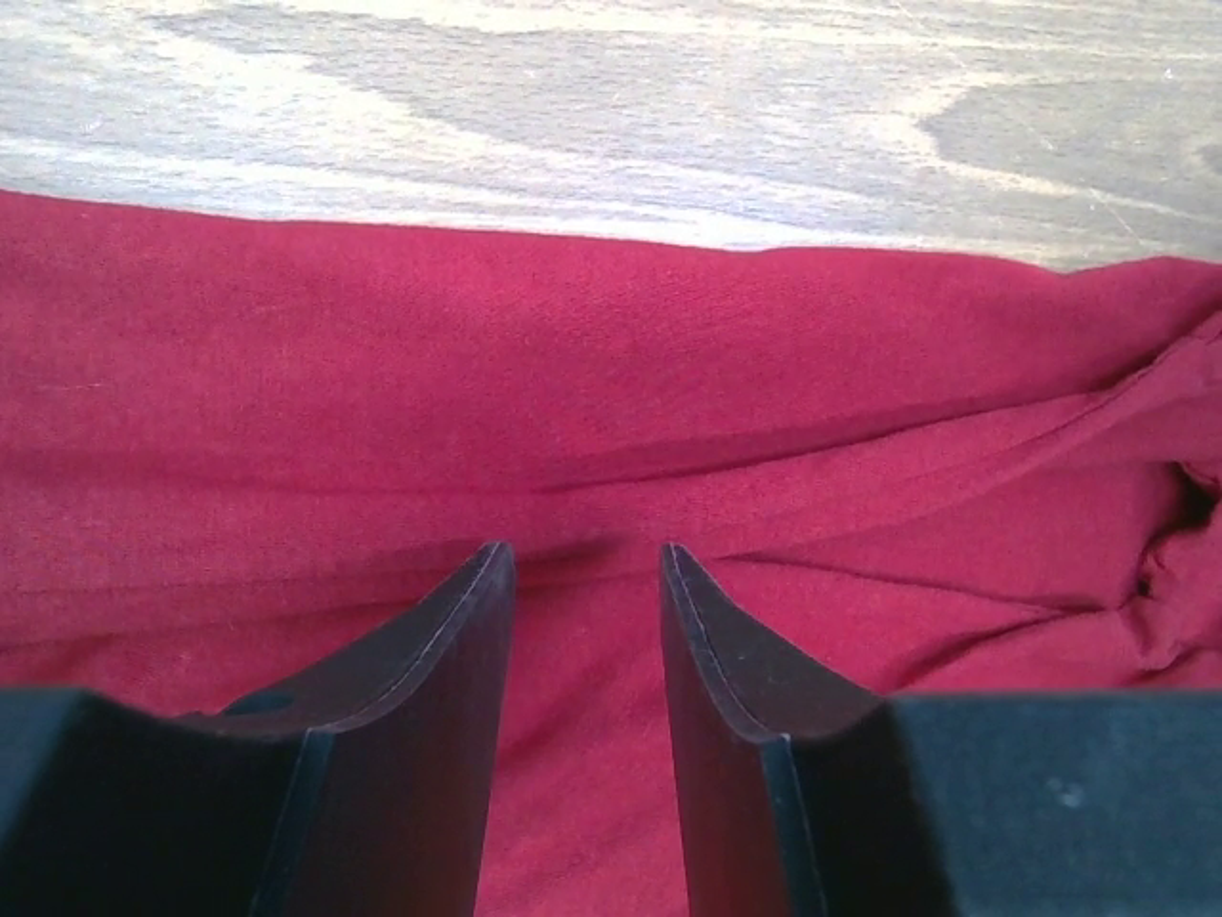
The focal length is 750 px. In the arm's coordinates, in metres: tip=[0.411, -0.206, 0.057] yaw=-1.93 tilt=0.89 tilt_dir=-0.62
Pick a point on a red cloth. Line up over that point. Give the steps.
Red cloth: at (944, 463)
Going straight down, the gripper lands at: (554, 545)
Offset right in the picture ≈ 0.104 m
Offset up in the picture ≈ 0.019 m
Picture right, in the arm's axes = (cos(yaw), sin(yaw)) = (cos(-1.93), sin(-1.93)) = (-0.352, -0.936)
Picture up, in the arm's axes = (-sin(yaw), cos(yaw)) = (0.936, -0.352)
Move = offset right × picture right + offset up × picture up = 0.104 × (-0.352, -0.936) + 0.019 × (0.936, -0.352) = (-0.019, -0.104) m
Goal = tip + move = (0.411, -0.206) + (-0.019, -0.104) = (0.392, -0.310) m
Distance to move = √((-0.019)² + (-0.104)²) = 0.106 m
Lined up before the move (within 0.02 m)? 0.106 ≥ 0.02, so no
